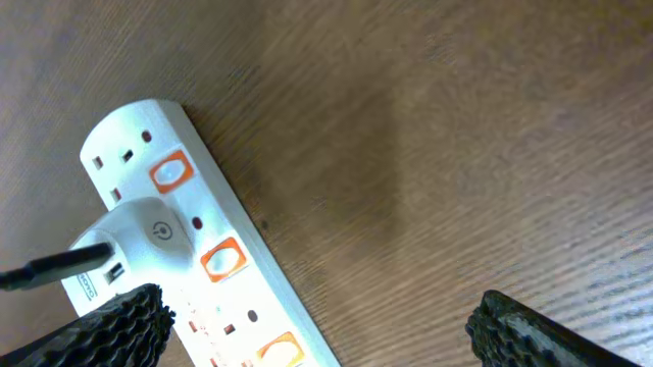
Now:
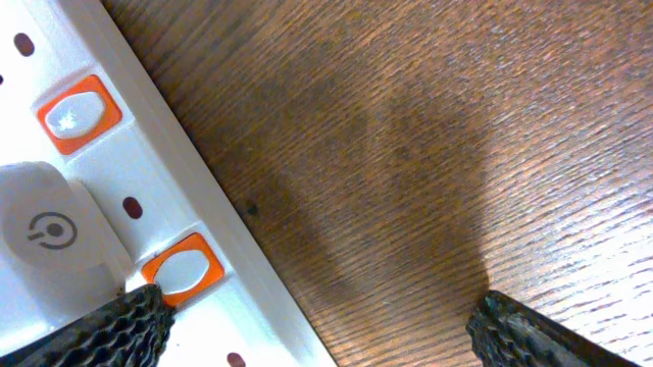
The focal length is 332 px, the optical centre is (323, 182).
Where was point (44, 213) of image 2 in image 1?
[158, 222]
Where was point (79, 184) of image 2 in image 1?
[170, 209]
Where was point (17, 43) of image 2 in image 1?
[143, 135]
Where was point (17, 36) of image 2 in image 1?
[144, 132]
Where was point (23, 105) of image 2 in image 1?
[143, 167]
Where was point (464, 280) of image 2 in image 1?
[390, 265]
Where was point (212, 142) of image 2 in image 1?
[242, 185]
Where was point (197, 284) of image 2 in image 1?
[232, 267]
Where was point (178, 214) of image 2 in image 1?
[221, 227]
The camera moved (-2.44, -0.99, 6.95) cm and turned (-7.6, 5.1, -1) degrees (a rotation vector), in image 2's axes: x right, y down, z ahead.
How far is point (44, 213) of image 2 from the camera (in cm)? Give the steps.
Match in image 1: (158, 222)
Lens distortion: small
Corrected for the turn = (158, 222) rotated by (7.6, -5.1, 1) degrees = (120, 175)
Disparity in x = 120 - 44 = 76 px
Pixels from centre = 120 - 323 = -203 px
Depth = (focal length * move right - pixels from centre * move ahead) / disparity = (332 * (-2.44) - (-203) * 6.95) / 76 = (-810.08 - (-1410.85)) / 76 = 600.77 / 76 = 7.9 cm
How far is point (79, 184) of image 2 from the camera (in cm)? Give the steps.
Match in image 1: (170, 209)
Lens distortion: small
Corrected for the turn = (170, 209) rotated by (7.6, -5.1, 1) degrees = (133, 162)
Disparity in x = 133 - 79 = 54 px
Pixels from centre = 133 - 323 = -190 px
Depth = (focal length * move right - pixels from centre * move ahead) / disparity = (332 * (-2.44) - (-190) * 6.95) / 54 = (-810.08 - (-1320.5)) / 54 = 510.42 / 54 = 9.5 cm
